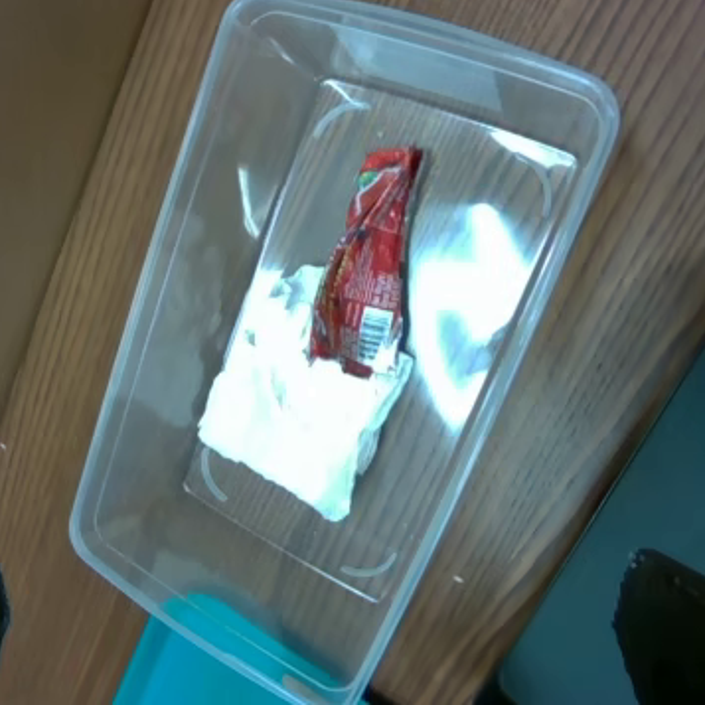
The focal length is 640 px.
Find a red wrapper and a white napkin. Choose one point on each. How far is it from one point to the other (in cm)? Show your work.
Red wrapper: at (356, 332), depth ≈ 35.6 cm
White napkin: at (295, 417), depth ≈ 39.0 cm
Offset in the image plane ≈ 6.1 cm
Depth offset = 39.0 - 35.6 = 3.4 cm
Straight-line distance = √(offset in the image plane² + depth offset²) = √(6.1² + 3.4²) = 7.0 cm
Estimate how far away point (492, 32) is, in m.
0.350
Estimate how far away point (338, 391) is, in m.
0.372
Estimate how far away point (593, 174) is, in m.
0.287
